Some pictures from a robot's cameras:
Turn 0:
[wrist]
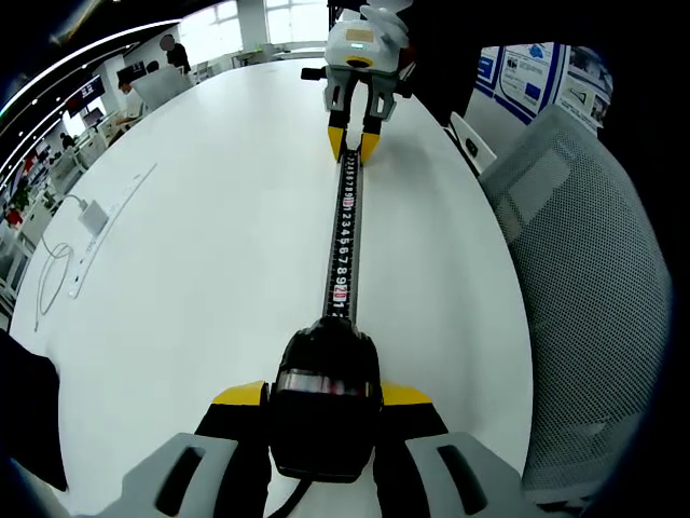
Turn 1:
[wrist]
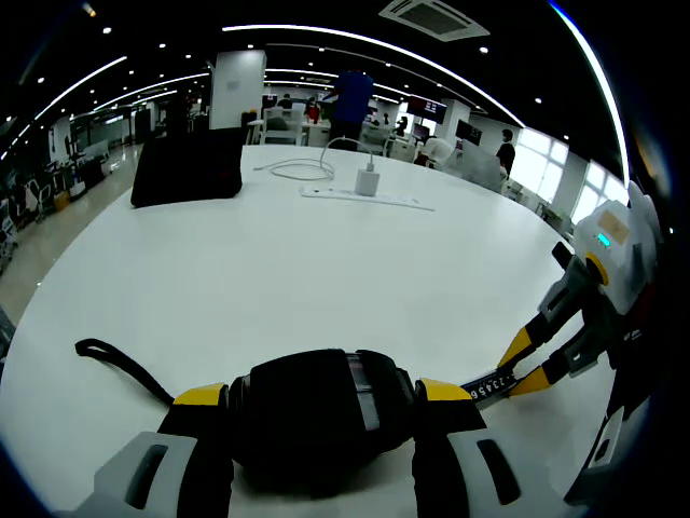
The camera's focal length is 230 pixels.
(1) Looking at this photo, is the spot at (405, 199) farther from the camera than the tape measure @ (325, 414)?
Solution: yep
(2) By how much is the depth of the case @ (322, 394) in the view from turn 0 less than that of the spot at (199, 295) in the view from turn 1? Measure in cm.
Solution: 12.0cm
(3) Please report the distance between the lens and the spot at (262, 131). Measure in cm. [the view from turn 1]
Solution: 245.7cm
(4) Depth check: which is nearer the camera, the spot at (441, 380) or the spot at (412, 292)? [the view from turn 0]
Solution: the spot at (441, 380)
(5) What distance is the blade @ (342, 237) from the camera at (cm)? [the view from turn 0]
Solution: 20.5cm
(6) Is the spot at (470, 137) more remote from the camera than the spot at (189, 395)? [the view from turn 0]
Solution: yep
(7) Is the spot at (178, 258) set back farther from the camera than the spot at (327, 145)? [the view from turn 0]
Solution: nope
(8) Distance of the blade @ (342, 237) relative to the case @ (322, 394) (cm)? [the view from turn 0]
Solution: 15.3cm
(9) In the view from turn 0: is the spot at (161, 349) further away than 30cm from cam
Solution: nope
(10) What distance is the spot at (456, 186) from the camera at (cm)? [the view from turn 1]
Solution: 81.4cm
